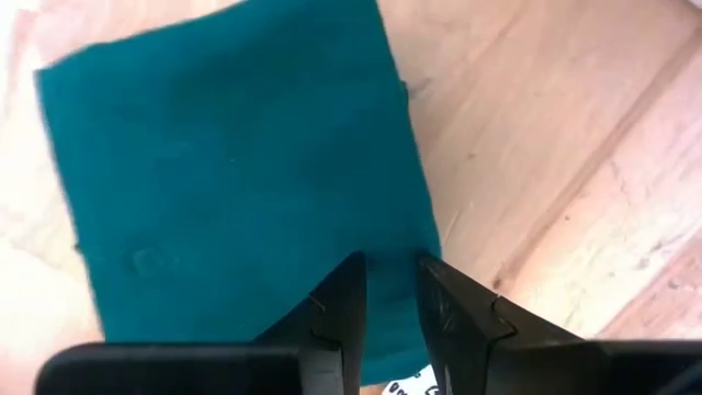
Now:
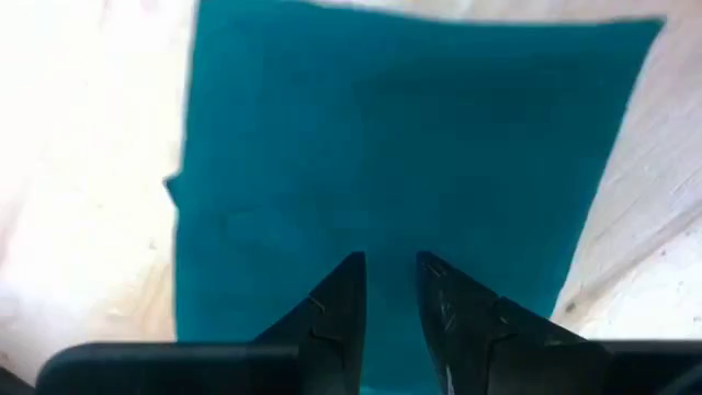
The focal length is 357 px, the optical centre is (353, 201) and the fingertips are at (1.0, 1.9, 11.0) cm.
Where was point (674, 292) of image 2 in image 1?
[586, 255]
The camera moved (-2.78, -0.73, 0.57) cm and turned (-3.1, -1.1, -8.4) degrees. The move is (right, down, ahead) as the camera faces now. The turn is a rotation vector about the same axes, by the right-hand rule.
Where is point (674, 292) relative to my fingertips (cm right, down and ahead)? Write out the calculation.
Match in image 1: (586, 255)
Lens distortion: small
Without the rotation = (586, 255) rotated by (3.1, 1.1, 8.4) degrees = (585, 270)
Disparity in x = 585 - 674 = -89 px
Pixels from centre = 585 - 353 = 232 px
Depth = (focal length × move right - pixels from centre × move ahead) / disparity = (357 × (-2.78) - 232 × 0.57) / (-89) = (-992.46 - 132.24) / (-89) = -1124.7 / (-89) = 12.6 cm
Right of the camera ≈ 11.5 cm
Down from the camera ≈ 3.3 cm
Offset = (right, down, depth) - fingertips = (11.5, 3.3, 12.6) - (1.0, 1.9, 11.0) = (10.5, 1.4, 1.6) cm
Between the fingers? no
